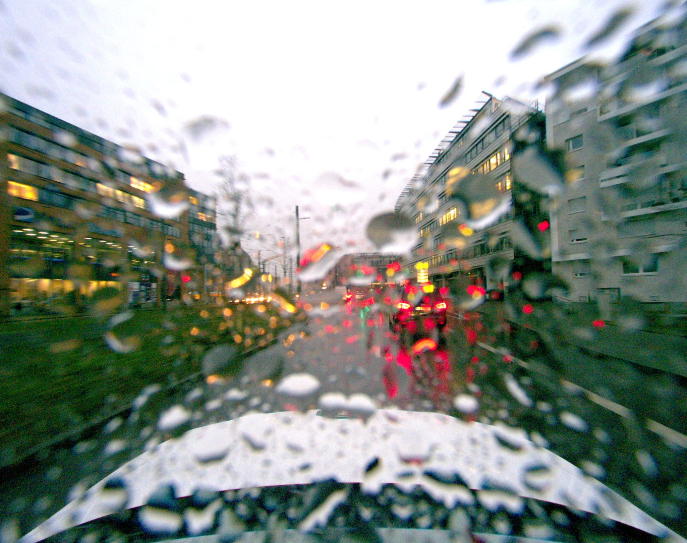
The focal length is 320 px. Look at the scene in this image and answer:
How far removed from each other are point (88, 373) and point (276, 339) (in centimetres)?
463

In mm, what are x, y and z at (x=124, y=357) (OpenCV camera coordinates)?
(-5176, 2005, 7391)

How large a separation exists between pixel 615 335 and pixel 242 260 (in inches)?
447

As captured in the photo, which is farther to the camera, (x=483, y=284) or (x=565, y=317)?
(x=483, y=284)

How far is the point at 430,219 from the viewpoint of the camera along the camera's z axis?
55234mm

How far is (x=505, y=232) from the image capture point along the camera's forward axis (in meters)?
37.1

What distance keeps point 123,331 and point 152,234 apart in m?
52.8

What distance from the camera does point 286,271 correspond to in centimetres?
2177

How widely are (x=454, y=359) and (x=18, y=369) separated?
11.2 metres

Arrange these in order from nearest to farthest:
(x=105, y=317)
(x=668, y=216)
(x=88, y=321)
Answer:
(x=668, y=216) → (x=88, y=321) → (x=105, y=317)

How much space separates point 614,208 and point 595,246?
10.7 feet

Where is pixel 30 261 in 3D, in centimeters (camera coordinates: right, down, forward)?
(-3798, -117, 3825)

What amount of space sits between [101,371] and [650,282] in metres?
34.9

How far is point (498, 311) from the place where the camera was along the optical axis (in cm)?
2156

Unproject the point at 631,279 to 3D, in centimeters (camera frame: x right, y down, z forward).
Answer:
(2342, 67, 2671)

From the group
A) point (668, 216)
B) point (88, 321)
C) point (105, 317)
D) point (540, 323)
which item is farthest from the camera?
point (105, 317)

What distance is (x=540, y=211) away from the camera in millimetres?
35668

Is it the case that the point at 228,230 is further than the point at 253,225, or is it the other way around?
the point at 253,225

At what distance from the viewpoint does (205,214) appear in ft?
33.6

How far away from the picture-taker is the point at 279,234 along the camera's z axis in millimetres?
21769

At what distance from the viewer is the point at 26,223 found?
38.0 m

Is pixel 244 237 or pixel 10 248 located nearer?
pixel 244 237

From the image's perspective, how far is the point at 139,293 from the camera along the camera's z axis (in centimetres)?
5379
